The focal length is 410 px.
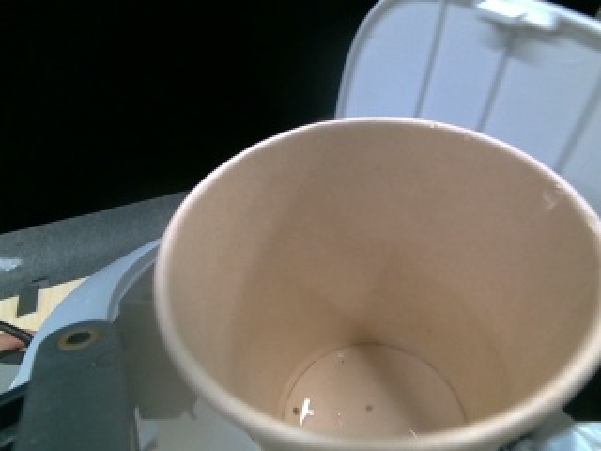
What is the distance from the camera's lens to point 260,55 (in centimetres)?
112.9

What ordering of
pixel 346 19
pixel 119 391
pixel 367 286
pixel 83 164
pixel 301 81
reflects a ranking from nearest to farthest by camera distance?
pixel 119 391
pixel 367 286
pixel 346 19
pixel 301 81
pixel 83 164

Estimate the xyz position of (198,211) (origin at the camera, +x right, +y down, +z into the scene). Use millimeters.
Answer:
(-21, -3, 84)

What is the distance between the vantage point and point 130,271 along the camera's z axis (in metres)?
0.207

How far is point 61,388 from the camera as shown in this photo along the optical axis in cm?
5.6

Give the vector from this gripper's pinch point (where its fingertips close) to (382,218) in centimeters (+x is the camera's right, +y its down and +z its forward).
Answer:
(1.0, -0.8, 1.0)

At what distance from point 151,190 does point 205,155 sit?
26.8cm

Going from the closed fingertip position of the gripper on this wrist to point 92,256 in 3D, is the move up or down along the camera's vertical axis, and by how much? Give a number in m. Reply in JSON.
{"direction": "down", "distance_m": 0.104}

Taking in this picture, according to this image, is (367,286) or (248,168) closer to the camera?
(248,168)

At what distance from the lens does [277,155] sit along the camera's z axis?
0.096 metres

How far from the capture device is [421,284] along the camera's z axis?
12.8 centimetres

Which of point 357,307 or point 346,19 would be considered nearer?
point 357,307

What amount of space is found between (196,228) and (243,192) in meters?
0.016

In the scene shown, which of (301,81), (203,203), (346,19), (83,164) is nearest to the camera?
(203,203)

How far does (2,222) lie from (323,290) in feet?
5.341

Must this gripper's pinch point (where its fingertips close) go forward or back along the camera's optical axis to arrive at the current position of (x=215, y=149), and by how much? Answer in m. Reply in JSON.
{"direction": "forward", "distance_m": 1.245}

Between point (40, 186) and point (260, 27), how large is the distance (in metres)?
0.888

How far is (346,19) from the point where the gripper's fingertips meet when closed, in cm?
112.8

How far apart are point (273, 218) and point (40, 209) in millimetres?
1596

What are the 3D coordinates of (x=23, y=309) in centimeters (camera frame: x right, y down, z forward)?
(-32.7, 9.9, 49.8)

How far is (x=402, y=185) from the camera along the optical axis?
11.1 centimetres

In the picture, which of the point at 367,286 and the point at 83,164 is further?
the point at 83,164

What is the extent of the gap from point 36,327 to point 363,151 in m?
0.502

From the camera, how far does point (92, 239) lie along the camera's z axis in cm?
155.8

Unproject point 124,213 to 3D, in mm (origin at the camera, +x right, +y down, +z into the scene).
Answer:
(-702, -49, 1672)

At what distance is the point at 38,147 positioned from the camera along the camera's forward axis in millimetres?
1253

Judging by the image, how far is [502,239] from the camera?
0.302 feet
